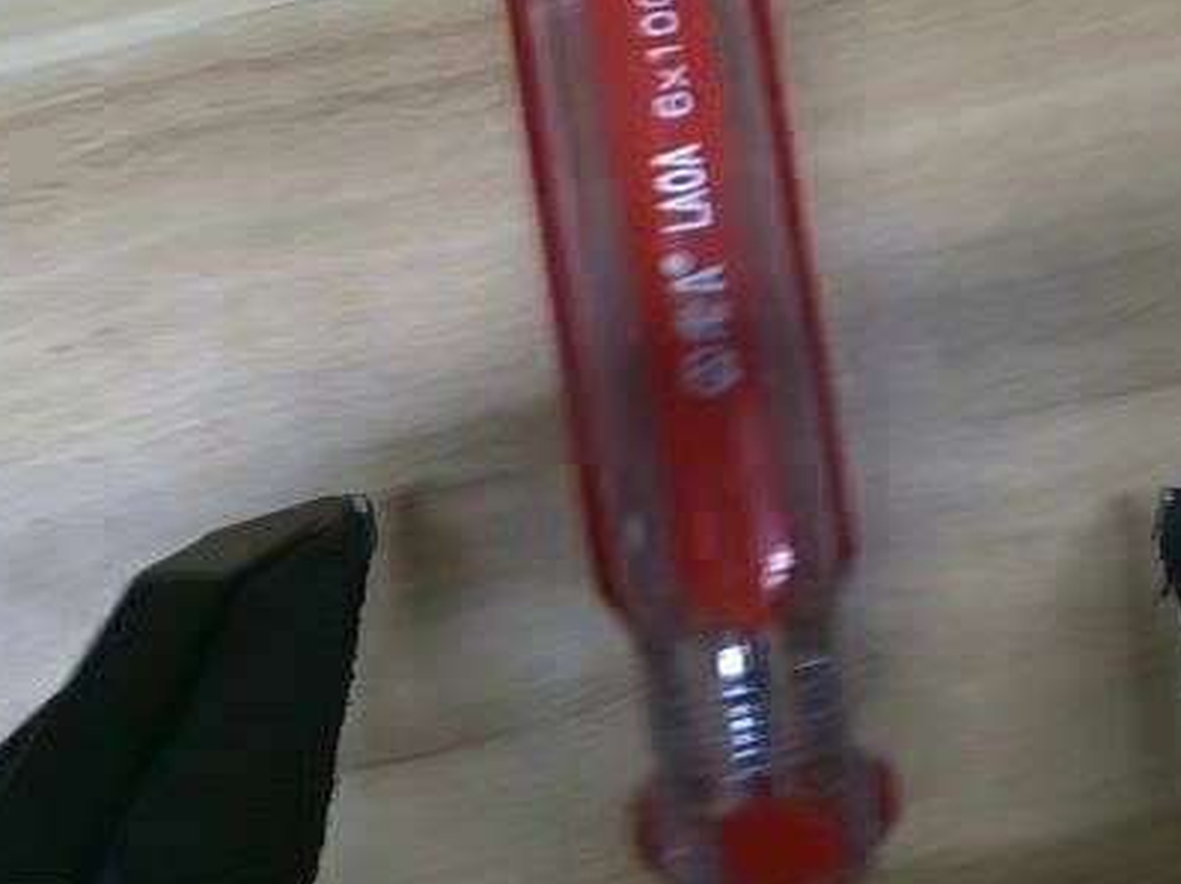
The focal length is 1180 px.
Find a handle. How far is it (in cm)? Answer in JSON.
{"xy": [685, 388], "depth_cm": 9.8}
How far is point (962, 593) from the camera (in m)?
0.11
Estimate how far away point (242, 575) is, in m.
0.08
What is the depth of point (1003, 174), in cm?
11.5
